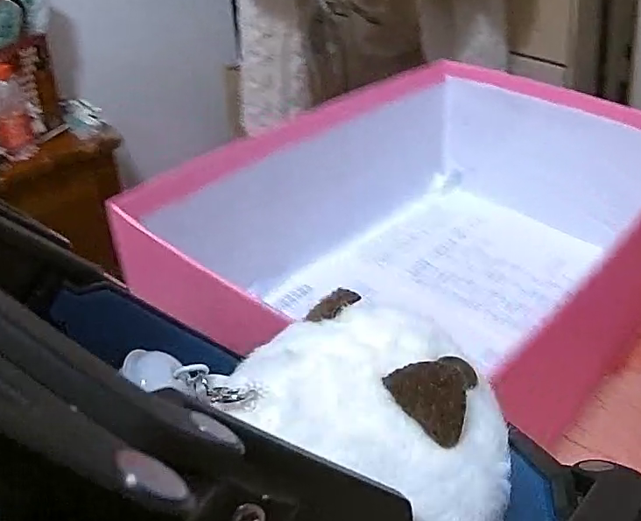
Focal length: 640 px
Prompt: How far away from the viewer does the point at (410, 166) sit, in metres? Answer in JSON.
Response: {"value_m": 0.49}

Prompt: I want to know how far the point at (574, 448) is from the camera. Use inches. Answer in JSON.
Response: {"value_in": 12}

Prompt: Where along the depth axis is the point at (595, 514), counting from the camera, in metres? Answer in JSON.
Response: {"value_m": 0.08}

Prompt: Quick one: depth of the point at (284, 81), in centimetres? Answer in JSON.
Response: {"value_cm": 108}

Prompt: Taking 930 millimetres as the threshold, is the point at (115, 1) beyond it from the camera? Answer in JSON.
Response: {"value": true}

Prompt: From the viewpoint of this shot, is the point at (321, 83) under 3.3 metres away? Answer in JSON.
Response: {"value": true}

